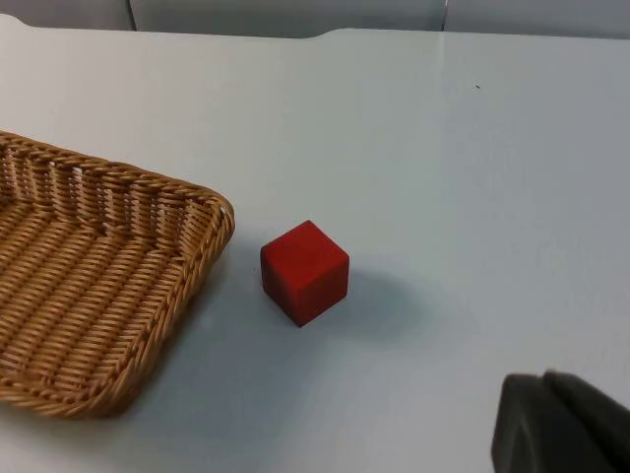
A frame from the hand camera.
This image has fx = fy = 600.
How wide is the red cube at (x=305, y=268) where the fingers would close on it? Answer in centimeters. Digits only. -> 6.9
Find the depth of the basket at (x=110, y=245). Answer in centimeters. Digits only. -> 51.5
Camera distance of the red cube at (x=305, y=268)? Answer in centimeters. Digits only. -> 44.3
